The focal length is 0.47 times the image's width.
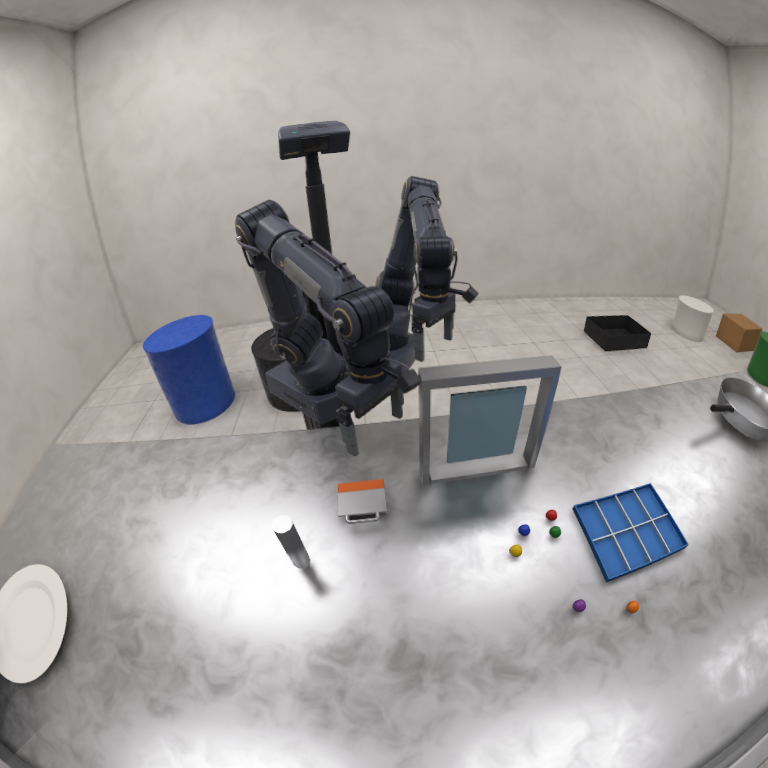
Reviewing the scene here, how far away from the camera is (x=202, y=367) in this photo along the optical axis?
7.191 feet

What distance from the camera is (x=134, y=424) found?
238.1 cm

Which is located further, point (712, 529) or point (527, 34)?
point (527, 34)

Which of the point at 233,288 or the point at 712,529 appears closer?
the point at 712,529

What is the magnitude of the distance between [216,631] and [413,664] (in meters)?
0.34

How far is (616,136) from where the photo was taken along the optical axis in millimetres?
2674

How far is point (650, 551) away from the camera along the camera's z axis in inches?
20.49

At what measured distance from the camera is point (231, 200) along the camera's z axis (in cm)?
294.0

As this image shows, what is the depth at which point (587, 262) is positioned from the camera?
3545 mm

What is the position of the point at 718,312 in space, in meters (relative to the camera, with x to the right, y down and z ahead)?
(4.722, -1.009, 3.459)

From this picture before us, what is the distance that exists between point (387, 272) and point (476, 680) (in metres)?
1.05

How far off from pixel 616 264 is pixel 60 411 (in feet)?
20.06

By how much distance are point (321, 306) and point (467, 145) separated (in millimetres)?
3262

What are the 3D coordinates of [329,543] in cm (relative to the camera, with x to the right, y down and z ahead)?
(-10.4, 30.6, 64.0)

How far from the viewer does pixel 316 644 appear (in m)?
0.47

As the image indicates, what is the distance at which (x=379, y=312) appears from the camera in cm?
48.6

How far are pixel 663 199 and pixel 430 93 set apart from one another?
10.056 feet

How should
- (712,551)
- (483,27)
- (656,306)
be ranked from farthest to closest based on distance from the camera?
(656,306)
(483,27)
(712,551)

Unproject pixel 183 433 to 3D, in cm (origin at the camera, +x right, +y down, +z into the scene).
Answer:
(-142.3, 35.1, 227.1)

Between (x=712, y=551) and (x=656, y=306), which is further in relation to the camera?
(x=656, y=306)

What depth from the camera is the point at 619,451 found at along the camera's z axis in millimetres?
752

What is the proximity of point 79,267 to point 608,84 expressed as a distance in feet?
19.07

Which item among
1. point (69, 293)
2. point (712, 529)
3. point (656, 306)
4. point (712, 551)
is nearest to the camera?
point (712, 551)
